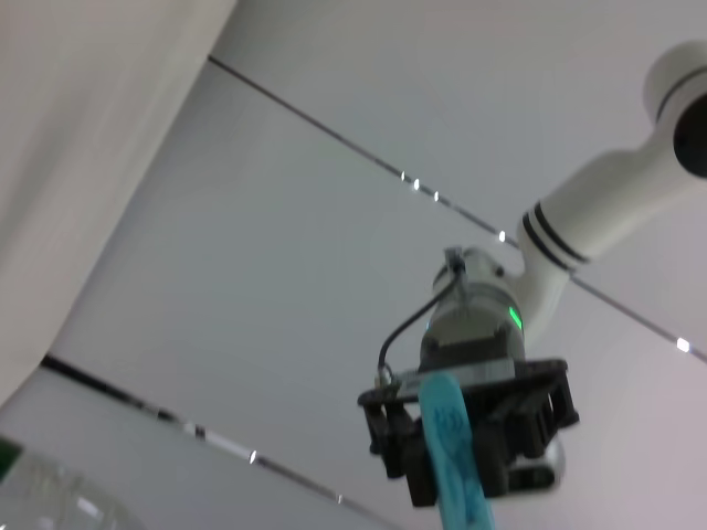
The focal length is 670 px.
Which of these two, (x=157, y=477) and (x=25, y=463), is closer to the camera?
(x=25, y=463)

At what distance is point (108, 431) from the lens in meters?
0.76

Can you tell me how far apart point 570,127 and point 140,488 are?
2.024 ft

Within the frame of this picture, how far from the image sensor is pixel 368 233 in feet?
2.61

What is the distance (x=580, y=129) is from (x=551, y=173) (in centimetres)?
5.8

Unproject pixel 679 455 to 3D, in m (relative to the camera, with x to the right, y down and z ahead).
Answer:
(0.419, 0.248, 0.887)

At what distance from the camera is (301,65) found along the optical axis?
2.432ft

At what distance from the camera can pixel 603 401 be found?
86.2cm

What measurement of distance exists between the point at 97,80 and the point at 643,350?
715mm

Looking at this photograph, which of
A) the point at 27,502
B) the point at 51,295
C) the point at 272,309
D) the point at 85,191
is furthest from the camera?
the point at 272,309

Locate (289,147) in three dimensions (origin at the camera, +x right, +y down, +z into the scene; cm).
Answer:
(-8.1, -13.7, 76.7)

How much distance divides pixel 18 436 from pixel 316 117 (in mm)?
458

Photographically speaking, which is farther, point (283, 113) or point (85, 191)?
point (283, 113)

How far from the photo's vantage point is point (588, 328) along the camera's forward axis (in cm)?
83.8

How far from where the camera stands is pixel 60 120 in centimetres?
37.1

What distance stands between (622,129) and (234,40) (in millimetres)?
447

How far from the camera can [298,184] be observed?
30.64 inches

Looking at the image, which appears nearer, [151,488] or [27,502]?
[27,502]

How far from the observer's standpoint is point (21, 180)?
14.42 inches

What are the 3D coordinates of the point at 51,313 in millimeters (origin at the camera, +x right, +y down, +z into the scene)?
(-304, 46, 663)

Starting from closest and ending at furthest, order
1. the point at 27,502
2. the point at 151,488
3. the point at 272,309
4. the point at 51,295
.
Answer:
the point at 27,502 → the point at 51,295 → the point at 151,488 → the point at 272,309

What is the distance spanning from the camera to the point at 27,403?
733mm

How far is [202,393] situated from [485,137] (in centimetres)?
46.1
